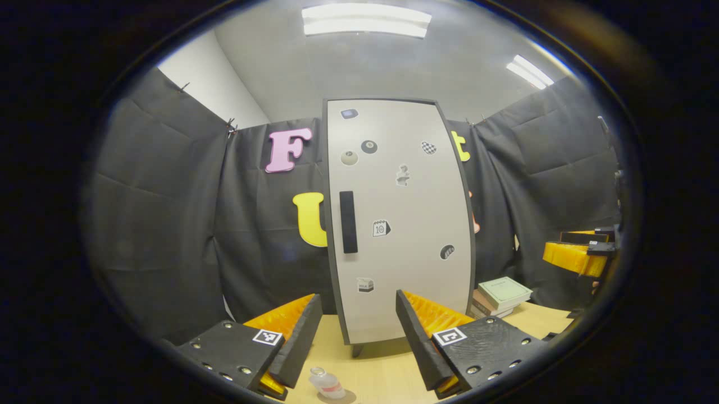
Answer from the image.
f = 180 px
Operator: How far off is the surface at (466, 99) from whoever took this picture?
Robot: 189.3 cm
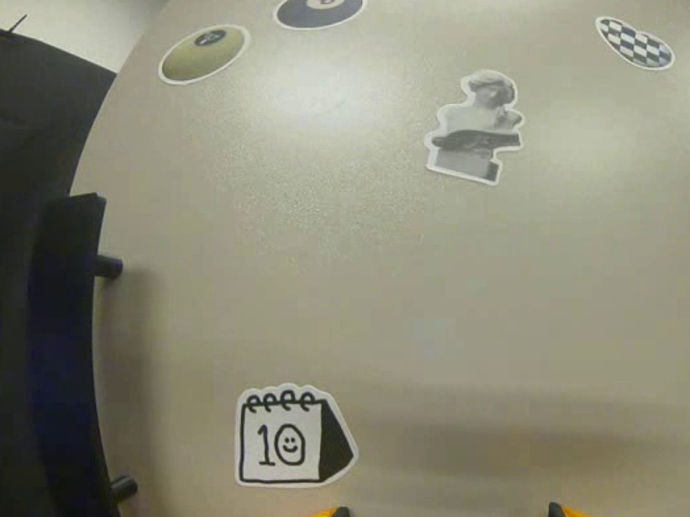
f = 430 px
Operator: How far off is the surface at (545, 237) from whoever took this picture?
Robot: 13.9 cm
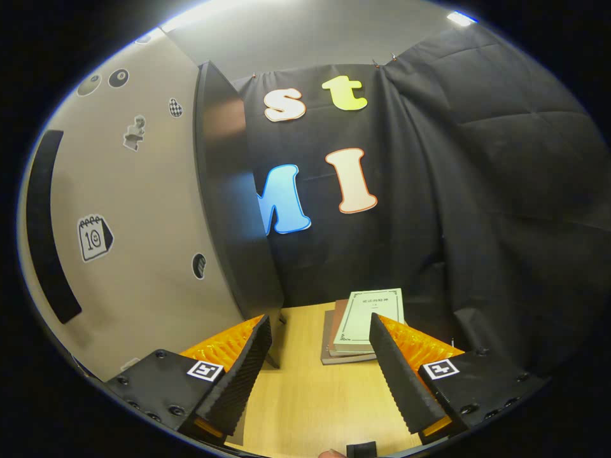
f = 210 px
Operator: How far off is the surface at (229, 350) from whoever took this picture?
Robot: 8.3 cm
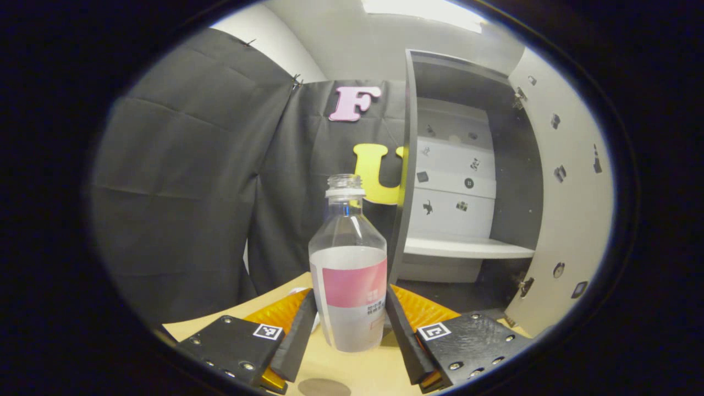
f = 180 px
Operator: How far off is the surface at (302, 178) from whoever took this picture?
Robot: 91.0 cm
